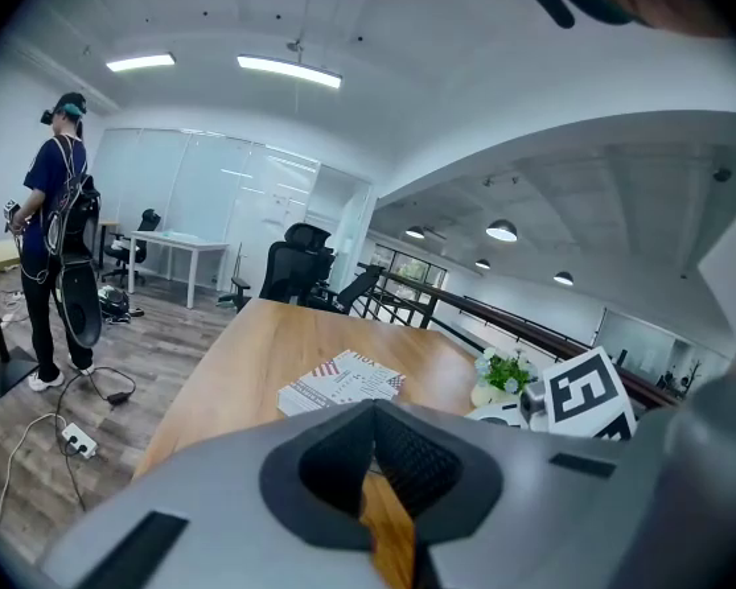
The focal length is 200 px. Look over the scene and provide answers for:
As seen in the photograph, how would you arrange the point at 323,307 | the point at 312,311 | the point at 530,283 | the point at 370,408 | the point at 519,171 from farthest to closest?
the point at 530,283, the point at 519,171, the point at 323,307, the point at 312,311, the point at 370,408

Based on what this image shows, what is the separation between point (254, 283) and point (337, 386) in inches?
117.23

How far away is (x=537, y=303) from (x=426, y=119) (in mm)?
4903

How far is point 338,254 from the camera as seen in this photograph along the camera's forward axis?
3.751 m

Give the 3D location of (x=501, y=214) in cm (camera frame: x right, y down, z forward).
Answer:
(292.9, -177.2, 375.2)

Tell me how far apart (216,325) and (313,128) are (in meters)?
3.073

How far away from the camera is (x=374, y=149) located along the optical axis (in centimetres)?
282.2

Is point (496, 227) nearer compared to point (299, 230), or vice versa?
point (299, 230)

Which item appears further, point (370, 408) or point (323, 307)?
point (323, 307)

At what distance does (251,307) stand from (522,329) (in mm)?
1201

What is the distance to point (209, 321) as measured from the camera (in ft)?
5.859

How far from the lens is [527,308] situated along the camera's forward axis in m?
4.448

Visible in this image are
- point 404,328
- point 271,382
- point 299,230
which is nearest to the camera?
point 271,382

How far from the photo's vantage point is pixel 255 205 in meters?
2.576

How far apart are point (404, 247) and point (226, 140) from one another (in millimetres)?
4688

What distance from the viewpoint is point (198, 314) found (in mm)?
1819

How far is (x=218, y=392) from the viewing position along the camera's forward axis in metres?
0.282

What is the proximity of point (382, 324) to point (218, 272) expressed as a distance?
9.414 ft

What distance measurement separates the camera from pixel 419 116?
225.4 centimetres

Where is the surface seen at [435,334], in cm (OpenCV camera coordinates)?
(37.0, 22.1, 104.9)

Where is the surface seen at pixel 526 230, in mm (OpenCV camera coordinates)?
(3712, -1522, 3852)

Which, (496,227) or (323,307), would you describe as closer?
(323,307)

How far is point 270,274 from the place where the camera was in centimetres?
123.7
